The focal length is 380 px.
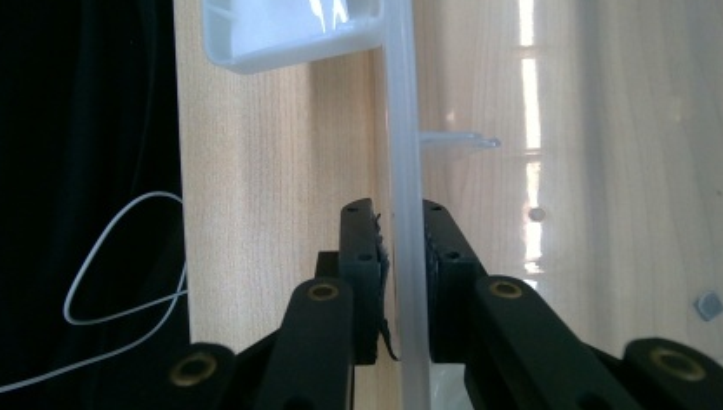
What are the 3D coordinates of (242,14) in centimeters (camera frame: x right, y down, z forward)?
(-3.2, -5.0, 9.9)

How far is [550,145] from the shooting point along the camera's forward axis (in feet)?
0.557

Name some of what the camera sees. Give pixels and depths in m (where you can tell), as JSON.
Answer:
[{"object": "white cable", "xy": [132, 310]}, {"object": "white latch", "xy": [287, 28], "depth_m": 0.093}]

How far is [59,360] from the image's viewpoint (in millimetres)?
184

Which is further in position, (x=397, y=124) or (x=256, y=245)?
(x=256, y=245)

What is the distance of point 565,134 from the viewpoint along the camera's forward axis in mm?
170

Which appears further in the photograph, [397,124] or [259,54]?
[259,54]

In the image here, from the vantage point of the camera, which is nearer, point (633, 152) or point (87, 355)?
point (633, 152)

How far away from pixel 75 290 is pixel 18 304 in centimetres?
2.1

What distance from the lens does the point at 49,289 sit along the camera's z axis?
169 mm

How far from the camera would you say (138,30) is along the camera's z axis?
0.633ft

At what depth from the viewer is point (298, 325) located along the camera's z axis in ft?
0.198

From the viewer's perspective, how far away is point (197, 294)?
0.169 meters

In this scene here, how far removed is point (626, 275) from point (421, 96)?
0.408 feet

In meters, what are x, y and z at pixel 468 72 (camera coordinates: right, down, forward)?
(0.048, -0.059, 0.168)

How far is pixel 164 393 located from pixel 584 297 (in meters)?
0.179

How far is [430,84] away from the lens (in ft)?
0.550

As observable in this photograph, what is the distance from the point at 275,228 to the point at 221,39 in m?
0.089
